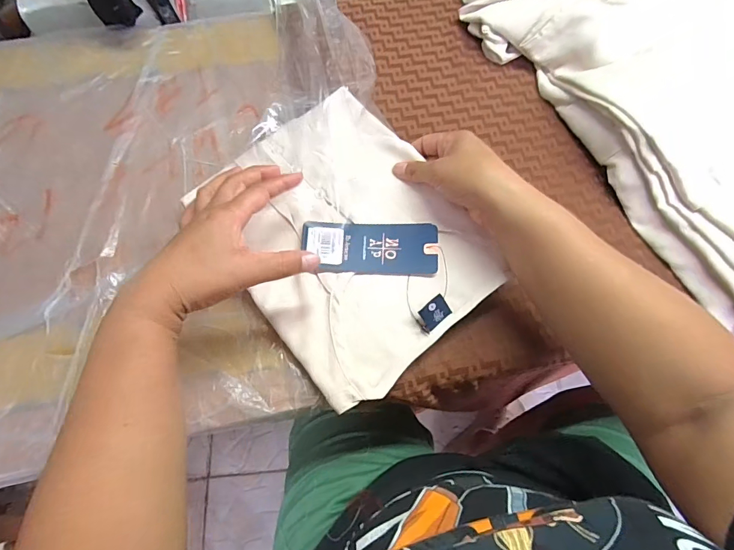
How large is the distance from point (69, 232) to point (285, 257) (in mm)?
270

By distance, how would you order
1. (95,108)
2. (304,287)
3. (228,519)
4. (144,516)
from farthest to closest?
1. (228,519)
2. (95,108)
3. (304,287)
4. (144,516)

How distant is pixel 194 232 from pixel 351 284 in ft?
0.454

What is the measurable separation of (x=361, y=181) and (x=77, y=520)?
315 mm

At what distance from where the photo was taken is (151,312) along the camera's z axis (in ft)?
0.820

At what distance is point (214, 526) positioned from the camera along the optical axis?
34.58 inches

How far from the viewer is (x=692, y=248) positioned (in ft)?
1.275

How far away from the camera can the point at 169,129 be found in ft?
1.480

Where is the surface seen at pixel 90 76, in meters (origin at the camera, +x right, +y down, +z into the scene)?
(-0.321, -0.230, 0.469)

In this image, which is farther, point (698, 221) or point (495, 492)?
point (698, 221)

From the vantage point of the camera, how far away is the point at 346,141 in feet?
1.298

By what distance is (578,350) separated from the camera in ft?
1.001

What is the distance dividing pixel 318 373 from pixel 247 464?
0.727 meters

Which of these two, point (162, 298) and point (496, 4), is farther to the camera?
point (496, 4)

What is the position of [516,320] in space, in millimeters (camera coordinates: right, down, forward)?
(141, 43, 380)

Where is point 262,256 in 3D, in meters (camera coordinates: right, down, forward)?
(-0.073, -0.013, 0.280)

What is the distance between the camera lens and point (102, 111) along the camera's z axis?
452 millimetres

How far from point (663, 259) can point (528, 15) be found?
12.27 inches

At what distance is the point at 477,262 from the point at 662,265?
0.212 meters

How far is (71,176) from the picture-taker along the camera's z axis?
1.404 feet

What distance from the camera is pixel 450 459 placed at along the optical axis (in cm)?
41.0

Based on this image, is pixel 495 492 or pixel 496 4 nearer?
pixel 495 492

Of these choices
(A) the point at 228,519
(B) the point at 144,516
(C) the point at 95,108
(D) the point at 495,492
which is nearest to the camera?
(B) the point at 144,516
